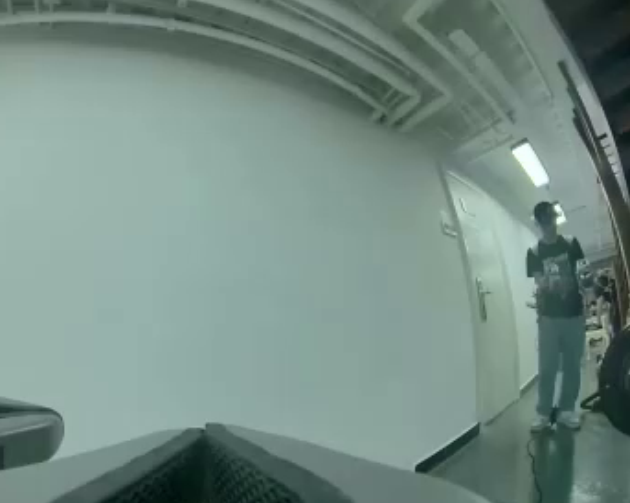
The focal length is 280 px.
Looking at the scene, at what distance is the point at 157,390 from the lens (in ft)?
2.088

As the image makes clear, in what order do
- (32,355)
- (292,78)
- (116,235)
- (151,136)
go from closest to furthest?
1. (32,355)
2. (116,235)
3. (151,136)
4. (292,78)

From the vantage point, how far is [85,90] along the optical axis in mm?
771

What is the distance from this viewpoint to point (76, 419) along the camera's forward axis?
18.27 inches

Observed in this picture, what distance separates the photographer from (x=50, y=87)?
0.682 meters

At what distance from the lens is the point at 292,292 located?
104.8cm

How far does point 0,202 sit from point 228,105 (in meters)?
1.007

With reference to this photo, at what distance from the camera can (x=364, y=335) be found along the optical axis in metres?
1.227

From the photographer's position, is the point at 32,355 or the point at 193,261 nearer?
the point at 32,355

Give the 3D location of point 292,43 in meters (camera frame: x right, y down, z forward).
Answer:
(-0.045, -1.225, 1.510)

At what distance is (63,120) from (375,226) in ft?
4.815

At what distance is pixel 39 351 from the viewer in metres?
0.456

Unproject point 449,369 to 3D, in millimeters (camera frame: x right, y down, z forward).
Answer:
(824, 657, 1605)

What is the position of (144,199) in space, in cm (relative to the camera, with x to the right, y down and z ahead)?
(-54.1, -19.0, 79.2)

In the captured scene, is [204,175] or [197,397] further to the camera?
[204,175]

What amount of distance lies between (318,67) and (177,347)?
1.564m

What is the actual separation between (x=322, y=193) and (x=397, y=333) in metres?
0.750

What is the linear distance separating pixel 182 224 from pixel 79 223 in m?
0.335

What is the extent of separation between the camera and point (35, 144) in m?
0.598

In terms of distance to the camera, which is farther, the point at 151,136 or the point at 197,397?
the point at 151,136

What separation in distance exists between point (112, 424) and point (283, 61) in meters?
1.936

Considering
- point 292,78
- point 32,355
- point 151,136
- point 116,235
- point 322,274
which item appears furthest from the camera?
point 292,78

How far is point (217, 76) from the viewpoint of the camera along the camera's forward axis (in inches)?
47.60
